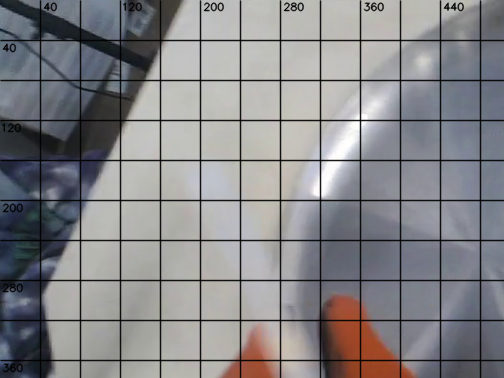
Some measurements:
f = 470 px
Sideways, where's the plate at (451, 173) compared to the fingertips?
right 2.9 in

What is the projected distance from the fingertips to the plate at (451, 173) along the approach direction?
5.0 in

